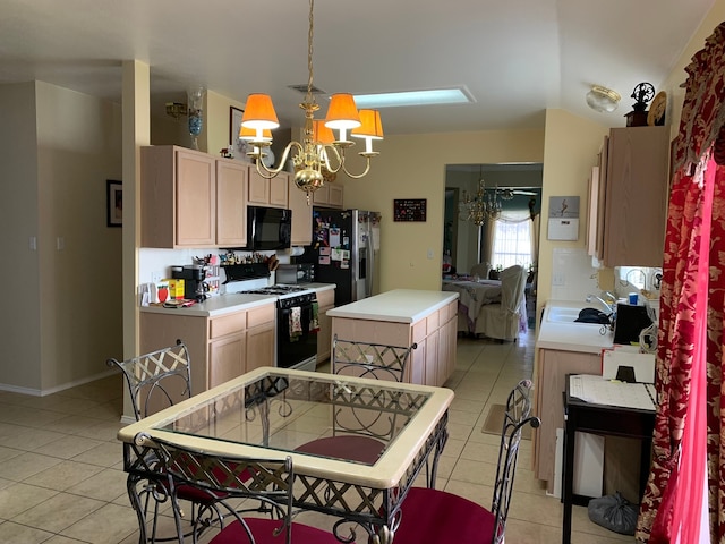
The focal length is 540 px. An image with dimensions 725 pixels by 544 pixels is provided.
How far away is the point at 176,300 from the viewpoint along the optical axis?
13.3ft

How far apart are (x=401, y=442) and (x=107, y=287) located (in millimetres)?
4123

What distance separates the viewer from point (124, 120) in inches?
151

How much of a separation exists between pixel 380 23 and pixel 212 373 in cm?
252

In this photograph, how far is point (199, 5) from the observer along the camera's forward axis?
9.08ft

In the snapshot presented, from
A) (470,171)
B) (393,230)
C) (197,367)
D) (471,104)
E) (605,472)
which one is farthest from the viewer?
(470,171)

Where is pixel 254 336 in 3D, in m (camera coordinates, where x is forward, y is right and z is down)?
(4.30, -0.86, 0.51)

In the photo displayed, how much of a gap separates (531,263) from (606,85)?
7519mm

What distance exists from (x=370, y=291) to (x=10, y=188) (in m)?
3.56

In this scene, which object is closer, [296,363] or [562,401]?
[562,401]

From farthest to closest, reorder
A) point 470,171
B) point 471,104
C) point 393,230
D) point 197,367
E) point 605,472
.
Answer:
point 470,171 > point 393,230 > point 471,104 > point 197,367 > point 605,472

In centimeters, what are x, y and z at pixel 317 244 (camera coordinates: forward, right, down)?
(597, -49, -31)

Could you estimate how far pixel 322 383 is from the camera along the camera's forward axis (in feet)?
8.49

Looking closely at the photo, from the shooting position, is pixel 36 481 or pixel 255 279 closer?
pixel 36 481

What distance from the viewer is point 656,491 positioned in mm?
2090

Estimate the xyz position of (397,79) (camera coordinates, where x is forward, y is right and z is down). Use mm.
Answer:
(4020, 257, -1428)

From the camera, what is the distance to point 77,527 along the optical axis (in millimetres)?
2557

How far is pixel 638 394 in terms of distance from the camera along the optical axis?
2.43 meters

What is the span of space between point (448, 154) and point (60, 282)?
158 inches

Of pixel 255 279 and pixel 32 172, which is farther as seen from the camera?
pixel 255 279

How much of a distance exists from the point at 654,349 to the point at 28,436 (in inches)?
152

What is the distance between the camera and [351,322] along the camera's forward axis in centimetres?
380

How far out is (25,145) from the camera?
4348 millimetres
